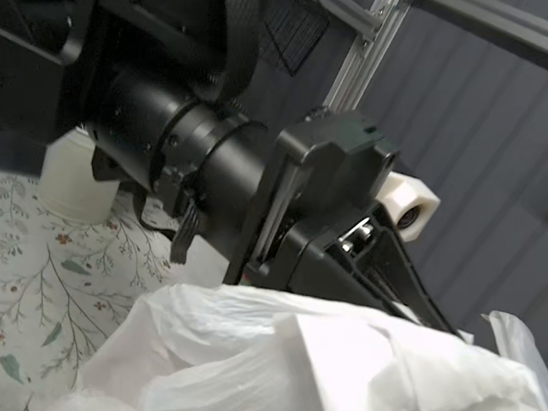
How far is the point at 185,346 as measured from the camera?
0.169 m

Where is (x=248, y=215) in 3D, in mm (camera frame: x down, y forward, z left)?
(4, 161, 9)

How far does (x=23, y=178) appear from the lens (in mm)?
576

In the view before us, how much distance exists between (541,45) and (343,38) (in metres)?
0.335

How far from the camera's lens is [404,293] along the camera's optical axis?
0.180m

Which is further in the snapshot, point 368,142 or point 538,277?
point 538,277

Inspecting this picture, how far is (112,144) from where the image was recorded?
200 millimetres

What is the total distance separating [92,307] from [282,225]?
359 millimetres

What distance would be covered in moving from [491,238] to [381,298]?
53.7 cm

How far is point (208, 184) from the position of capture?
0.178m

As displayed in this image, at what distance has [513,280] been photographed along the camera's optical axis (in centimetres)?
58.5

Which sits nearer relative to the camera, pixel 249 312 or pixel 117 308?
pixel 249 312

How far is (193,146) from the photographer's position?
18.1 cm

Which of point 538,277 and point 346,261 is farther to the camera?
point 538,277

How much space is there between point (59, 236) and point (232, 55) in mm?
417

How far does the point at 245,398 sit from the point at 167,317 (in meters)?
0.048

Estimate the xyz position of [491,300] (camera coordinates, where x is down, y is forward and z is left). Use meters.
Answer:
(0.131, 0.603, -0.318)

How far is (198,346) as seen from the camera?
0.529ft

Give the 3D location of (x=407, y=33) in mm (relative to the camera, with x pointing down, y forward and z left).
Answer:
(-283, 808, -242)

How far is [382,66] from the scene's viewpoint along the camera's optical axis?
2.765 feet

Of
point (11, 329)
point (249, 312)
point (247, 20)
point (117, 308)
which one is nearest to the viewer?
point (249, 312)

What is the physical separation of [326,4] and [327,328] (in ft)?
2.350

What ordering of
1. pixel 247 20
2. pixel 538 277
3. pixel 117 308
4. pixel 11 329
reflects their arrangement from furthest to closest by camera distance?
pixel 538 277, pixel 117 308, pixel 11 329, pixel 247 20
